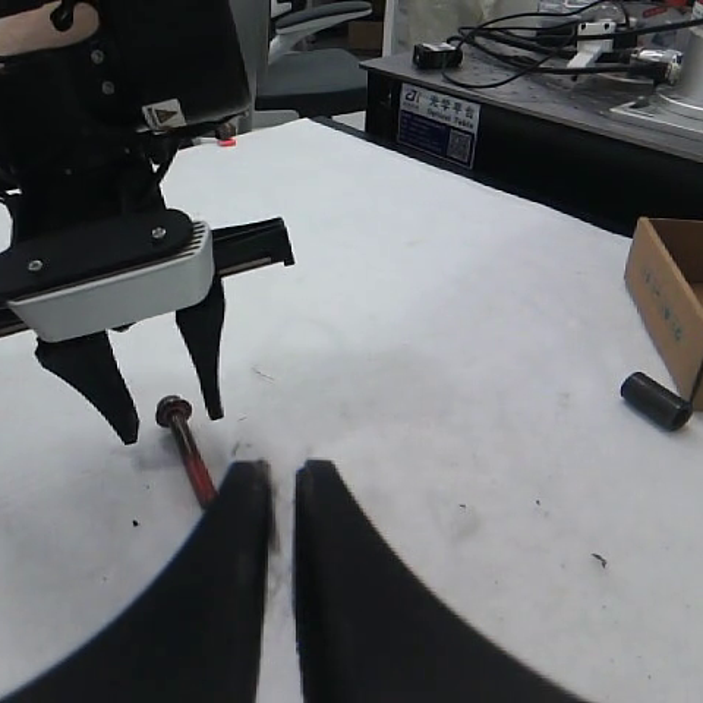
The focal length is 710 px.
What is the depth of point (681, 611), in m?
0.301
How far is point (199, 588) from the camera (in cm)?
7.8
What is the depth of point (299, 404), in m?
0.416
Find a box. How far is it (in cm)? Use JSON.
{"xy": [683, 330], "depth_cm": 41.3}
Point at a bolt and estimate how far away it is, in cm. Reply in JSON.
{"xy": [188, 459], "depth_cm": 37.4}
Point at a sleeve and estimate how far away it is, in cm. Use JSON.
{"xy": [656, 400], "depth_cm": 39.0}
